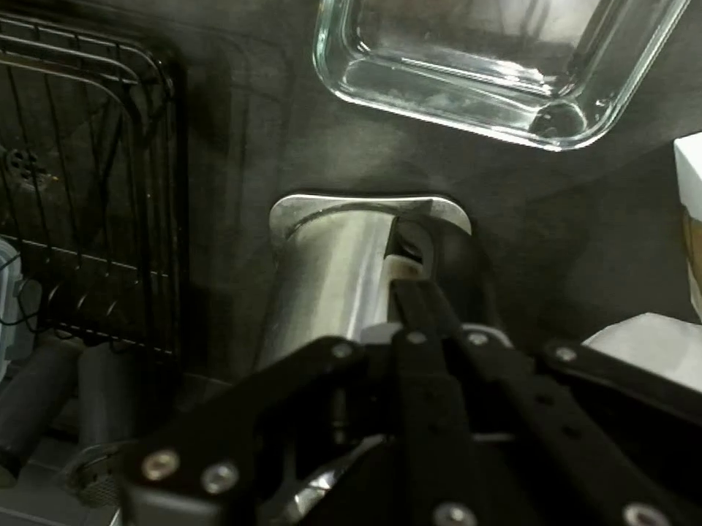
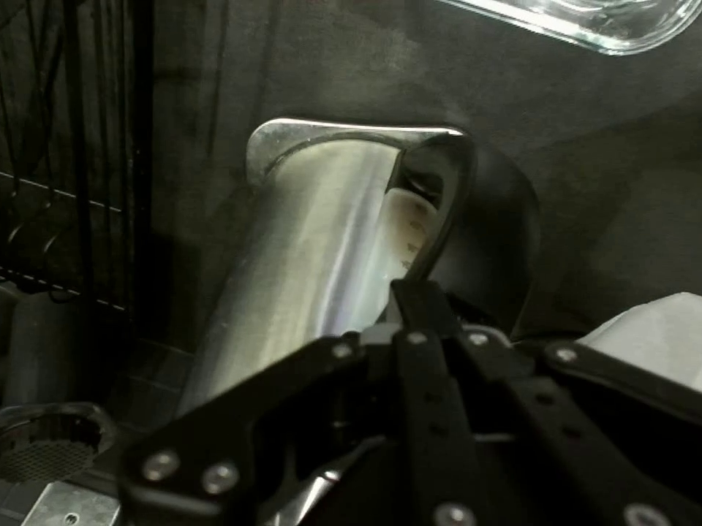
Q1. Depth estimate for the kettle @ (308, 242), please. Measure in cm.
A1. 29.3

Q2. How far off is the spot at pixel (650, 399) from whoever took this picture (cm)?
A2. 10.8

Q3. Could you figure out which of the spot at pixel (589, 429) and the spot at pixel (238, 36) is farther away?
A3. spot at pixel (238, 36)

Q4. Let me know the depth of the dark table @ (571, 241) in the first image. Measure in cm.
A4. 43.6

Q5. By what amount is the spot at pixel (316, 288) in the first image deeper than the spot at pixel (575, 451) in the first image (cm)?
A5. 29.2

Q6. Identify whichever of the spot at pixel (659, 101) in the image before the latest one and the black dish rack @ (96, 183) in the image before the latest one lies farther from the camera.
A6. black dish rack @ (96, 183) in the image before the latest one

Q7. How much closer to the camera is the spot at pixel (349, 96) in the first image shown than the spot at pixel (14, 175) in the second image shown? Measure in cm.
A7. 6.4

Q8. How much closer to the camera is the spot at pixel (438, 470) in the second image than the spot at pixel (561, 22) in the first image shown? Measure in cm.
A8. 25.7

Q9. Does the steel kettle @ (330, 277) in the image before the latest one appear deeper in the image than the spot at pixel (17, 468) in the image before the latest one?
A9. No.

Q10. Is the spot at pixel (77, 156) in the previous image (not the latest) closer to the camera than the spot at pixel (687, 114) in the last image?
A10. No.

